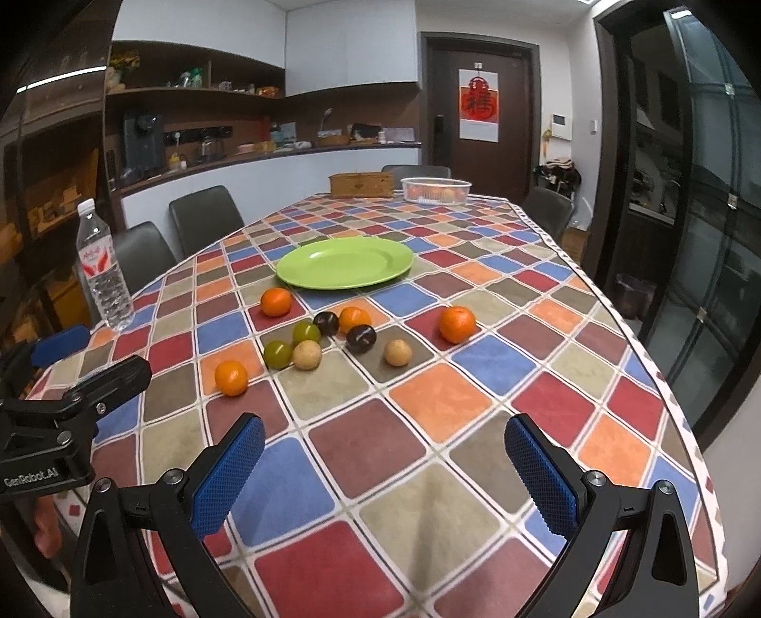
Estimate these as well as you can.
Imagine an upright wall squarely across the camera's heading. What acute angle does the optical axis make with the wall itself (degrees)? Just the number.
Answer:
59
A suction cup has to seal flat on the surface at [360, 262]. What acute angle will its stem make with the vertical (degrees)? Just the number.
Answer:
3
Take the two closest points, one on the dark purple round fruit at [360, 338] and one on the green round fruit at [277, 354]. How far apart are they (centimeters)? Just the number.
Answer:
6
